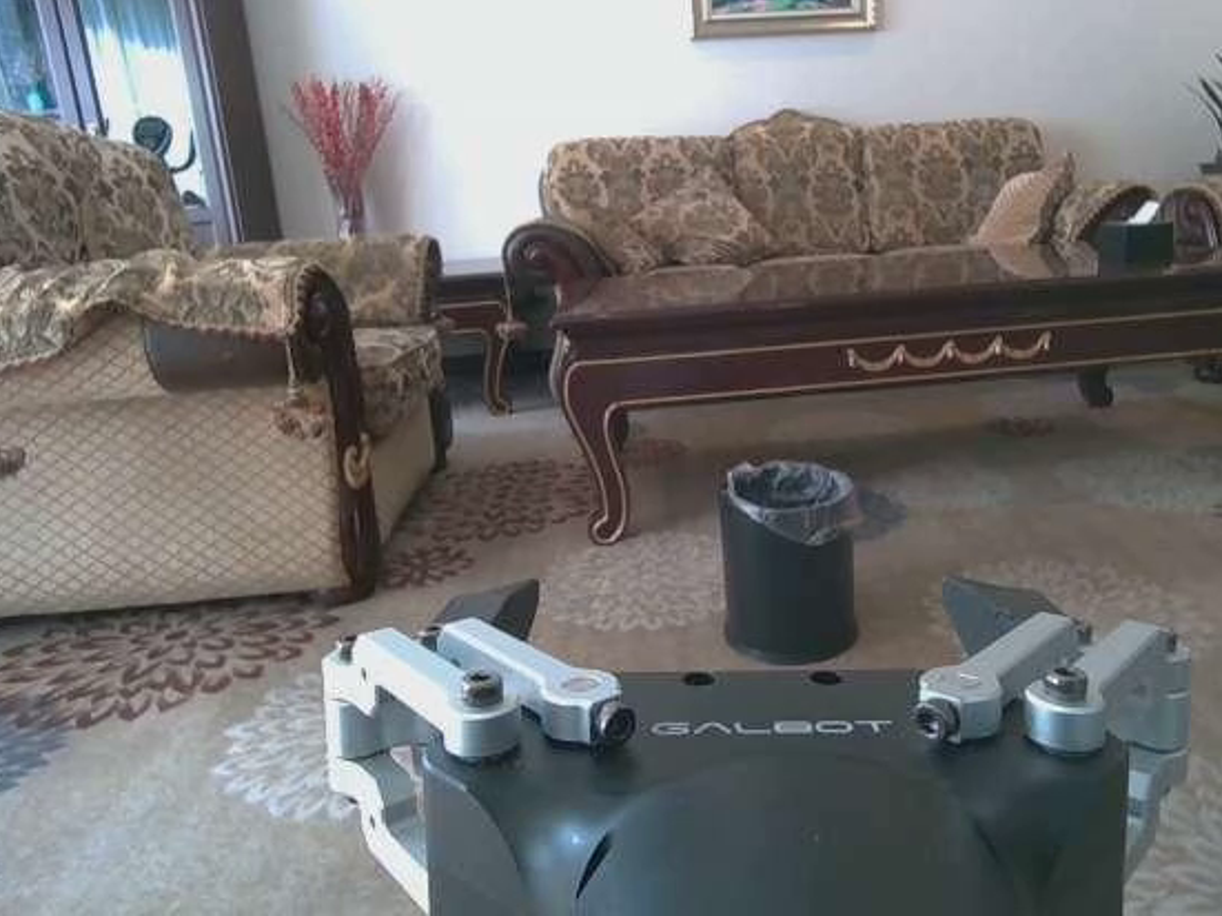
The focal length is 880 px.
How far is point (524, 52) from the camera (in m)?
3.62
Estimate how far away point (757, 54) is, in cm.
371.1
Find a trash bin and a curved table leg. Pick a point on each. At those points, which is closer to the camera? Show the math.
Trash bin: at (790, 515), depth: about 133.5 cm
Curved table leg: at (1096, 389), depth: about 269.6 cm
Depths: 133.5 < 269.6
Closer to the camera: trash bin
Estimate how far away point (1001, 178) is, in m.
3.57
